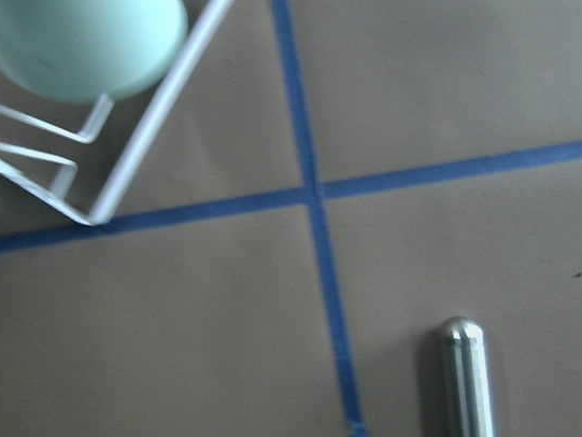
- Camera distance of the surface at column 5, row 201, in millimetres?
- From the viewpoint of this photo, the surface at column 5, row 201 is 286 mm away.
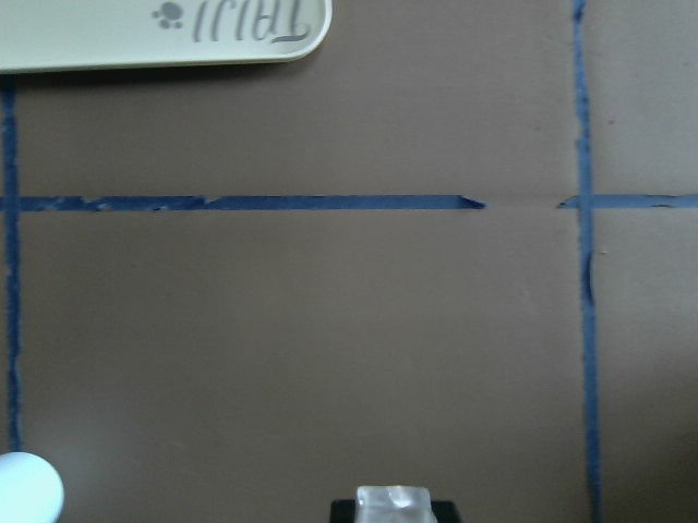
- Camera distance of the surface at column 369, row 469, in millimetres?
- From the viewpoint of this photo, the surface at column 369, row 469 is 349 mm away.
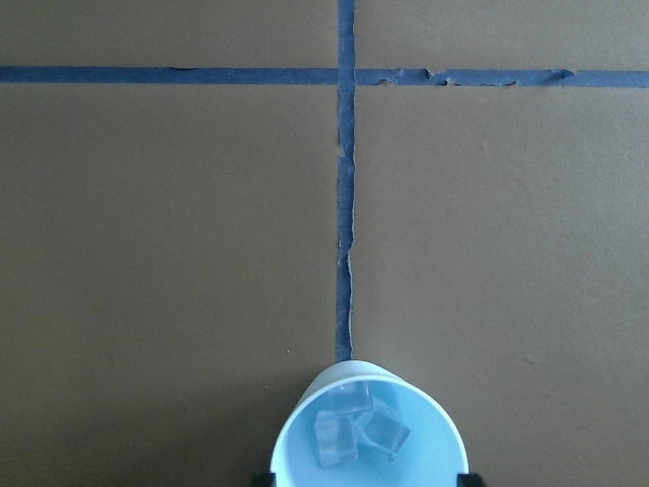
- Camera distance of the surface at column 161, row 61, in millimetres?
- From the viewpoint of this photo, the surface at column 161, row 61 is 273 mm away.
